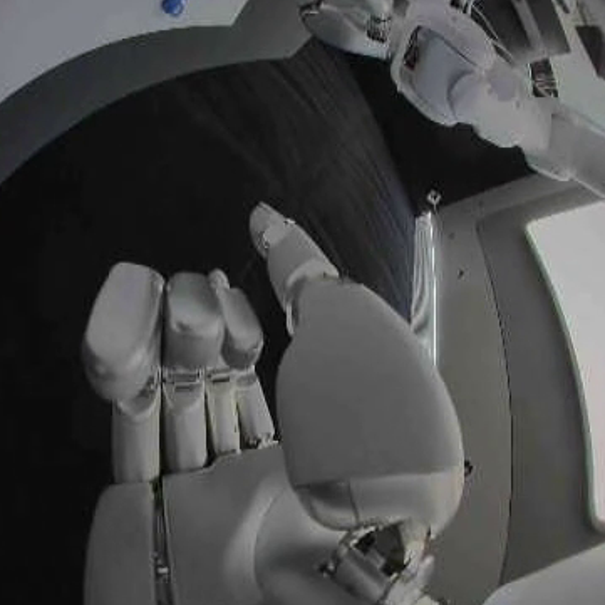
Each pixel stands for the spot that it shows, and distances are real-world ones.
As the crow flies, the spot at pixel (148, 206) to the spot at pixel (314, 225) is 746 millimeters.
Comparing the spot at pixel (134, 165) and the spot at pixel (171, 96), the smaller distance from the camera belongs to the spot at pixel (134, 165).
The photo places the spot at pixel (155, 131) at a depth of 510 millimeters.
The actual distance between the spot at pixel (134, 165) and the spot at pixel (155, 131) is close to 122 millimeters.
